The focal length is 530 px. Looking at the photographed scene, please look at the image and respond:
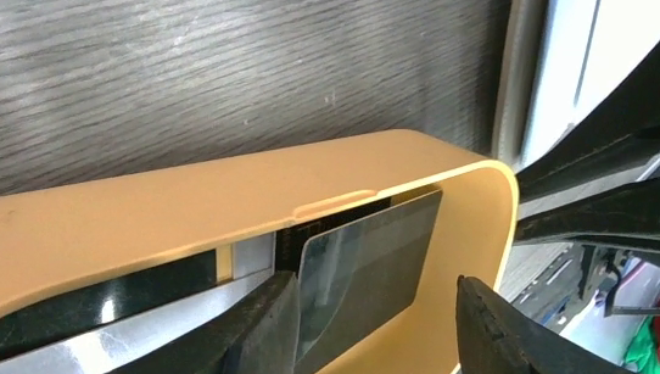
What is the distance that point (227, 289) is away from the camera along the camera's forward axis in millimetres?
155

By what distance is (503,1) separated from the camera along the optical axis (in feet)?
0.687

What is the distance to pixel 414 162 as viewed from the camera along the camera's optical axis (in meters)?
0.154

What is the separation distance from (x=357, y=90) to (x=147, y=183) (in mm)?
77

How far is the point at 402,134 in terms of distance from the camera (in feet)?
0.581

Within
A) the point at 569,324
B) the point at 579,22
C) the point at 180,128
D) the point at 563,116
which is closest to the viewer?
the point at 180,128

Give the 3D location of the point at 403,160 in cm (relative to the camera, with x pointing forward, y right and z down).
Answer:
(15.4, 2.2, -0.8)

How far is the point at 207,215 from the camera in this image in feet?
0.367

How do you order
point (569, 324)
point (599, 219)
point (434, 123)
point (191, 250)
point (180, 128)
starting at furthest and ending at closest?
point (569, 324), point (434, 123), point (599, 219), point (180, 128), point (191, 250)

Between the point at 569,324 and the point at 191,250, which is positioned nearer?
the point at 191,250

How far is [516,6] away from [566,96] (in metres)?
0.083

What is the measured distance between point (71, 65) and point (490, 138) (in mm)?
181

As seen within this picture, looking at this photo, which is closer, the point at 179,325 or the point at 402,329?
the point at 179,325

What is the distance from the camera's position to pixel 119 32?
4.67 inches

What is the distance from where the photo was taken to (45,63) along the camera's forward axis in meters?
0.112

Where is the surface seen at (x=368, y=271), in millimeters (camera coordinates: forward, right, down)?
(189, 14, 31)

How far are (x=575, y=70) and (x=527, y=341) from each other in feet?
0.658

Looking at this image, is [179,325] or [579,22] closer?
[179,325]

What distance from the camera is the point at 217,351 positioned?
86 mm

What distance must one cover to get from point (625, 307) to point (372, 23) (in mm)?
507

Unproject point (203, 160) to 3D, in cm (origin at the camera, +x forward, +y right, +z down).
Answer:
(14.4, -3.3, -0.7)

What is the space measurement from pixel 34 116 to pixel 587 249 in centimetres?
40.5

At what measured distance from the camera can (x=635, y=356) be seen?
764mm
